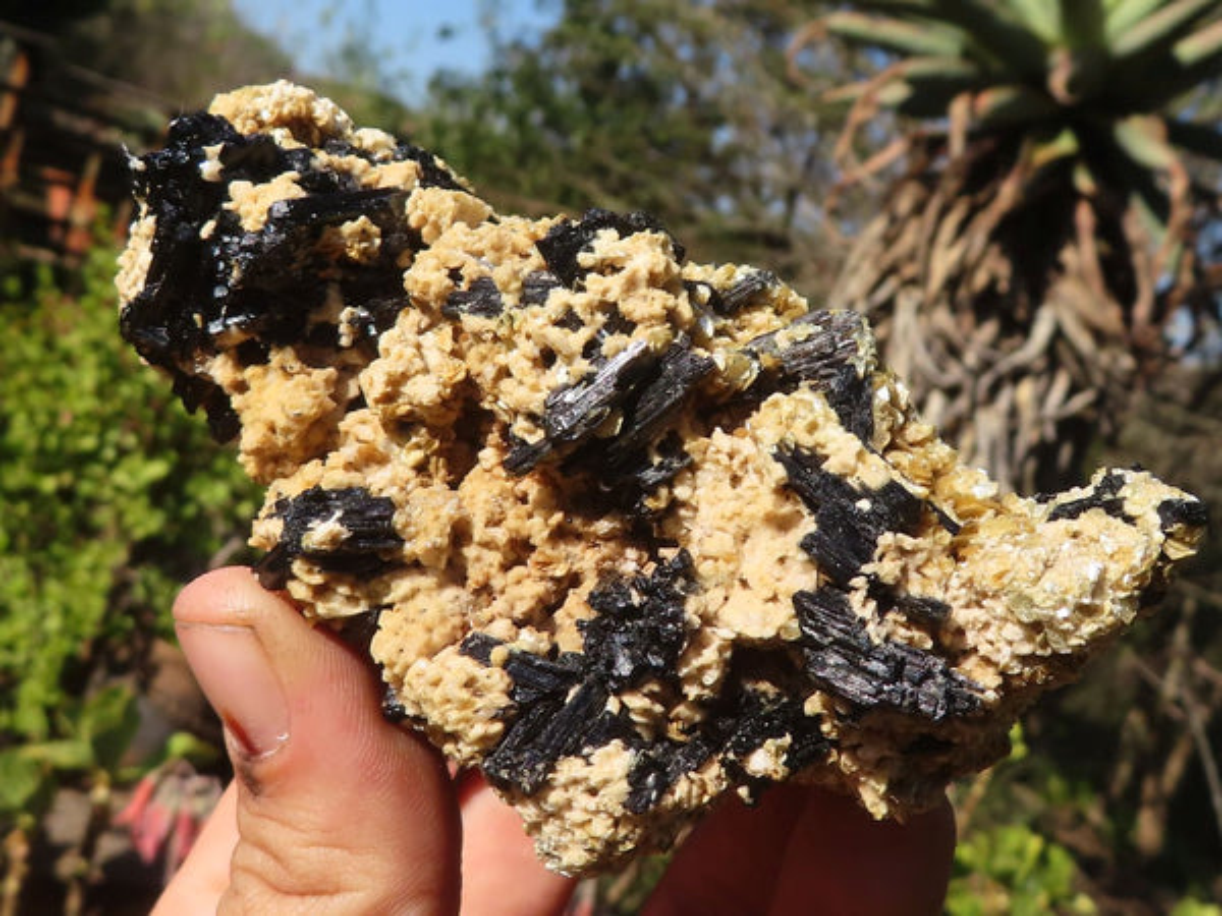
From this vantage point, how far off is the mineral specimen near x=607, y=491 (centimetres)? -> 16.0
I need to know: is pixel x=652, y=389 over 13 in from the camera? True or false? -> false
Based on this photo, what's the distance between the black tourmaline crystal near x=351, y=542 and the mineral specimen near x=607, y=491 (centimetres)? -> 2.9
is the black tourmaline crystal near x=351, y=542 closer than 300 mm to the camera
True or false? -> true
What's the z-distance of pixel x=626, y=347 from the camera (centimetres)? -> 15.0
